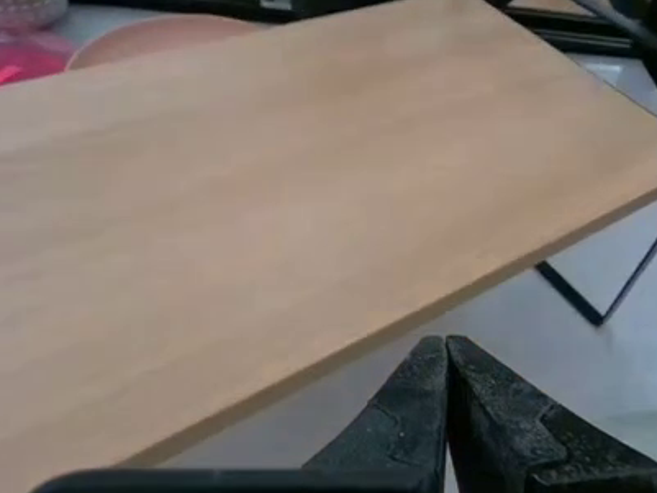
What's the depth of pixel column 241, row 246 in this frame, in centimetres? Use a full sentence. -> From the lens, pixel column 241, row 246 is about 19.9 cm away.
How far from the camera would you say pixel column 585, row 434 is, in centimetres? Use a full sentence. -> From the lens, pixel column 585, row 434 is about 6.0 cm away.
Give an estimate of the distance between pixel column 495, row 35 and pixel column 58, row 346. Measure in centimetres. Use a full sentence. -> The actual distance between pixel column 495, row 35 and pixel column 58, row 346 is close to 27.4 cm.
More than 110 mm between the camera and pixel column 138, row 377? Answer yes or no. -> Yes.
